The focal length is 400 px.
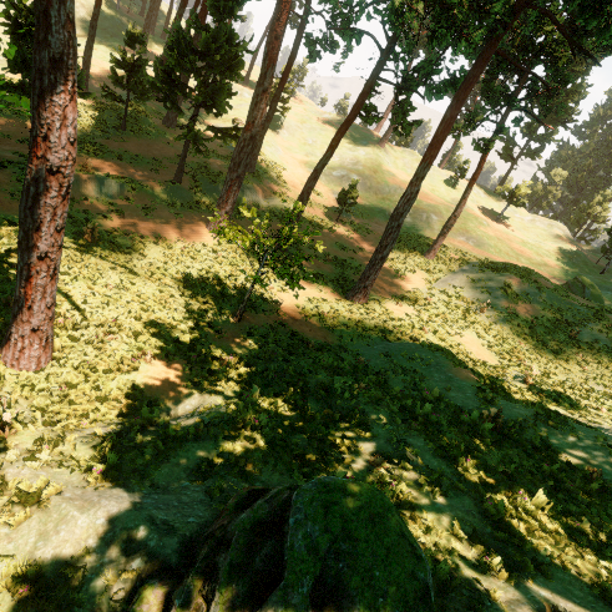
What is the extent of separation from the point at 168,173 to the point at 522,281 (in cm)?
2478

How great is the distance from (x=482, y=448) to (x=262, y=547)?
26.6 feet

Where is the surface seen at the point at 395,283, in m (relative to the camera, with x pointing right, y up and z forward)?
(5.92, 1.47, 27.20)

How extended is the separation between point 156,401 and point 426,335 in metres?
13.9

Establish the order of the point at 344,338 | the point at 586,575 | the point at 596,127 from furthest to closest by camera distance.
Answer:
the point at 596,127
the point at 344,338
the point at 586,575

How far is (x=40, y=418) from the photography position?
357 inches

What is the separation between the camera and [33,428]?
8239 mm

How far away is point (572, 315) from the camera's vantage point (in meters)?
27.0

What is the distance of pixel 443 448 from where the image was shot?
10276 mm

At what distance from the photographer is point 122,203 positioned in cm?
2069

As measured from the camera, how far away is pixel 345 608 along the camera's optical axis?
434 centimetres

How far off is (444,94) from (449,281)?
12.1m

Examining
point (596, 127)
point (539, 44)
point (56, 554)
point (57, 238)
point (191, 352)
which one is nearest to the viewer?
point (56, 554)

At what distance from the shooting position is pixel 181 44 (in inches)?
790

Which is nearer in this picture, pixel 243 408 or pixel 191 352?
pixel 243 408

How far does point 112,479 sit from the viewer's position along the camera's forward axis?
738cm

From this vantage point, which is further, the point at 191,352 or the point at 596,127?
the point at 596,127

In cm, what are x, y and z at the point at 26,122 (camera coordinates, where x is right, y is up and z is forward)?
(-1757, 1150, 2415)

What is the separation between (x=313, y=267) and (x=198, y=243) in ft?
23.3

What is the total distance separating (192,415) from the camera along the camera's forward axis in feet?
32.2

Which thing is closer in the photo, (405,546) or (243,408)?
(405,546)

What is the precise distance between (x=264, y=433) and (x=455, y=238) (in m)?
35.7

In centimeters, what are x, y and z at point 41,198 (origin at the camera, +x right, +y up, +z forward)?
(-583, 236, 846)
